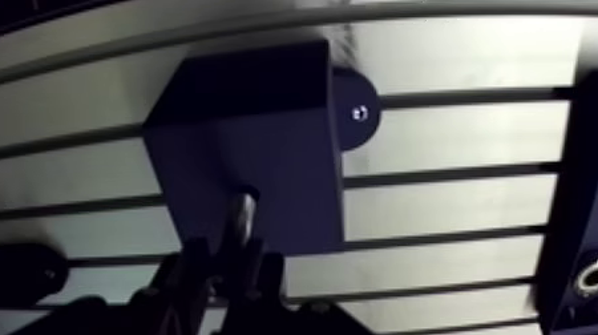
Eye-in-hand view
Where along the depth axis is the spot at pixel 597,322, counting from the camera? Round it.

About 0.32 meters

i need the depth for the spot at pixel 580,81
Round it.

About 0.25 meters

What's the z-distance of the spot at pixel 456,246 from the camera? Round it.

About 0.32 meters

